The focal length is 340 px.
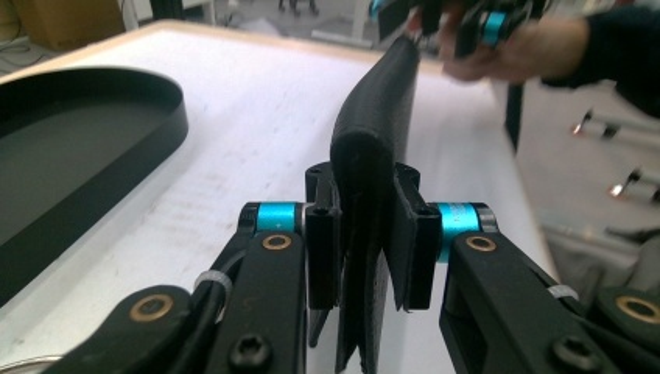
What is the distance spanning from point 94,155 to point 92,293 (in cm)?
13.9

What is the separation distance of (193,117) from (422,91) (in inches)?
10.60

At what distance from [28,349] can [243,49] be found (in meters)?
0.431

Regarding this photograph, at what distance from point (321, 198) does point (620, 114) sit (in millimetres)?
2869

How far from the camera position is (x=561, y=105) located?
2.255m

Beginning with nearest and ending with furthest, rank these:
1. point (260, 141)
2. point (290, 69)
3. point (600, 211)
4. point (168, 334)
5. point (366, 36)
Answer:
point (168, 334), point (260, 141), point (290, 69), point (600, 211), point (366, 36)

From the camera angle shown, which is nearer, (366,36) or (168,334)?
(168,334)

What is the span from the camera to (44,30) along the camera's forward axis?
2.017 m

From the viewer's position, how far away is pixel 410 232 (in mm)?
77

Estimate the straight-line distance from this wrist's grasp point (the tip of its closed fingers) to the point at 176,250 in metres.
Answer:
0.139

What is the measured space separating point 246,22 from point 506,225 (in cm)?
209.2

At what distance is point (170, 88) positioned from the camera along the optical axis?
31.3 centimetres

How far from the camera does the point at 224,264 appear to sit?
0.240ft

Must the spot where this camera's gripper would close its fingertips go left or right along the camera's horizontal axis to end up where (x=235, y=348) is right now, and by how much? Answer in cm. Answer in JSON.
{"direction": "left", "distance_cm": 2.3}

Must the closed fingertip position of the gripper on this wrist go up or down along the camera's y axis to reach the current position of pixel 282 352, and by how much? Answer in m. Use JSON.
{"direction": "down", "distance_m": 0.017}

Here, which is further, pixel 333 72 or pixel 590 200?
pixel 590 200

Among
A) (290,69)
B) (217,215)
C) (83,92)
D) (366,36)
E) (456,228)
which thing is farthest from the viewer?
(366,36)

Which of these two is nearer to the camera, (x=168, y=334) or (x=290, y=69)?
(x=168, y=334)

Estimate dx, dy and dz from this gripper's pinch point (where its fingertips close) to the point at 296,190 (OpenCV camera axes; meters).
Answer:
(-0.035, -0.005, 0.140)

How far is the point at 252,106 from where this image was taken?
351mm

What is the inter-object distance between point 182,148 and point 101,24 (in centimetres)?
259.9

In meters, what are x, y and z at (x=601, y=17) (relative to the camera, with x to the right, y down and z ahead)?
(0.265, -0.165, 0.328)

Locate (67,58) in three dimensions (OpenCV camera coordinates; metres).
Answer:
(-0.330, -0.162, 0.421)

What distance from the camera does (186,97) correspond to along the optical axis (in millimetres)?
355

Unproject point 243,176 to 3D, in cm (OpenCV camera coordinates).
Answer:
(-6.7, -0.8, 26.2)

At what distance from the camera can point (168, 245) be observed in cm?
20.5

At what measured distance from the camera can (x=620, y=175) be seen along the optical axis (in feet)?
5.419
